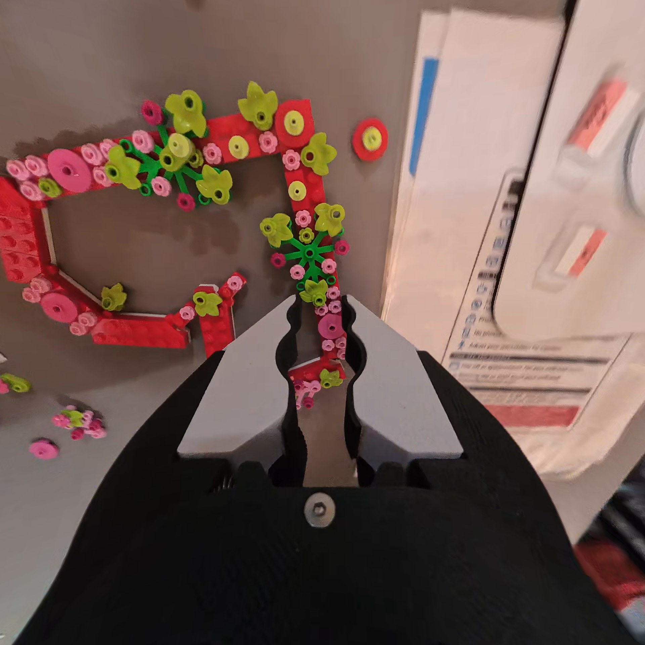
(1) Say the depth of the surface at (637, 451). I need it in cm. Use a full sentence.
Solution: The range from the camera to the surface at (637, 451) is 24.0 cm.
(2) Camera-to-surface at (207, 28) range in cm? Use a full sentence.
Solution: The camera is separated from the surface at (207, 28) by 10.4 cm.
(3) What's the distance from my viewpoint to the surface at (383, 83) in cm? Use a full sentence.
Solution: From the look of it, the surface at (383, 83) is 11.5 cm from the camera.
